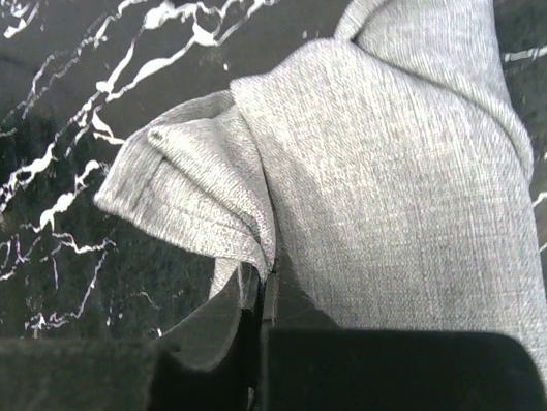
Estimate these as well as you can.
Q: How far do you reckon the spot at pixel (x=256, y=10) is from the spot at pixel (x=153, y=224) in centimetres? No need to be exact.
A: 12 centimetres
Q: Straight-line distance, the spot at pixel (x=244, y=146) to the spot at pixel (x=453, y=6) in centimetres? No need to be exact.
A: Estimated: 8 centimetres.
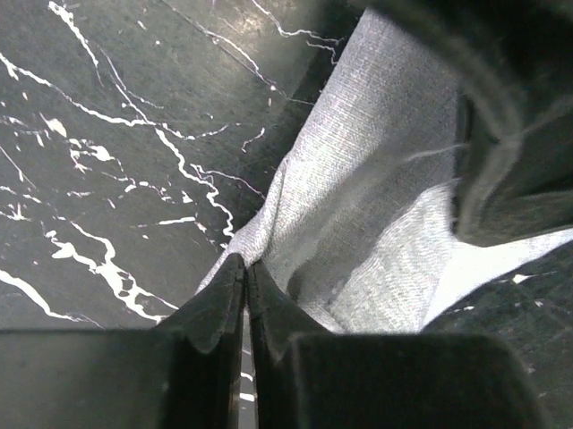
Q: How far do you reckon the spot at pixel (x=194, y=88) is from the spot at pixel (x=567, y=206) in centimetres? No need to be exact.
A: 13 centimetres
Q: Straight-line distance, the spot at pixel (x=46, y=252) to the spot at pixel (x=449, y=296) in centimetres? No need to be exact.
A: Estimated: 19 centimetres.
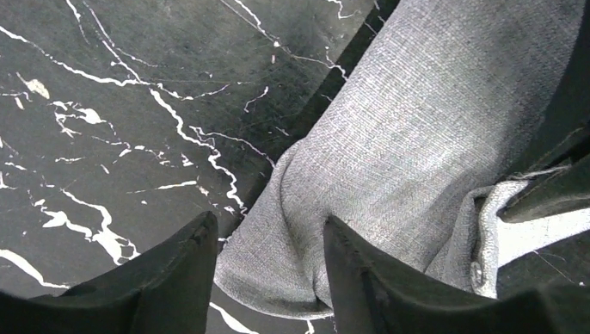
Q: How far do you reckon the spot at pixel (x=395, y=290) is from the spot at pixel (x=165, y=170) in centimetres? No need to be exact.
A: 12 centimetres
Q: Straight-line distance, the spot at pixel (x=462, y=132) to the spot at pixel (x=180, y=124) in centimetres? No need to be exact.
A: Estimated: 11 centimetres.
